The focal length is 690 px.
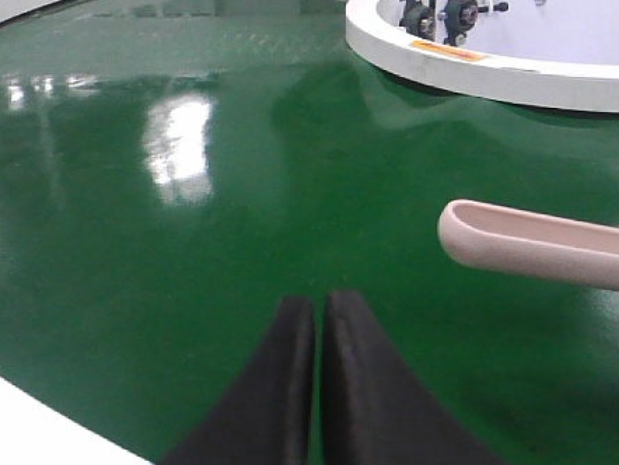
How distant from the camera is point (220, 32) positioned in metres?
0.91

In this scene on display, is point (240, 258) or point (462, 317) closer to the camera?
point (462, 317)

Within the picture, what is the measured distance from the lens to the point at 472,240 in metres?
0.27

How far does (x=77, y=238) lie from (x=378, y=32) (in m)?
0.42

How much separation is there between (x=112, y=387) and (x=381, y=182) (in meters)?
0.25

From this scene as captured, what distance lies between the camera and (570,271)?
0.28m

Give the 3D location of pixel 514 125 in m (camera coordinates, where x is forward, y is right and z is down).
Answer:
(0.592, 0.177, -0.093)

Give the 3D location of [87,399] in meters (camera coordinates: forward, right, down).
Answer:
(0.328, -0.102, 0.076)

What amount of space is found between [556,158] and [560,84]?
99 mm

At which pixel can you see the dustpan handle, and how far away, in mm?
[545, 245], 272 mm

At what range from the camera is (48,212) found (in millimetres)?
484

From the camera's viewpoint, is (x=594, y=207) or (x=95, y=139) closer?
(x=594, y=207)

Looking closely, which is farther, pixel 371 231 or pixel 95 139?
pixel 95 139

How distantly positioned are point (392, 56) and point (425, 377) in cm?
44.3

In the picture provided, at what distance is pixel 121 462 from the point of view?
0.821 ft

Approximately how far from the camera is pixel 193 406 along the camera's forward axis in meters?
0.32

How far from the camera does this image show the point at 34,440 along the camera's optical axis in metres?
0.26

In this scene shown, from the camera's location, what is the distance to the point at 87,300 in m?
0.39
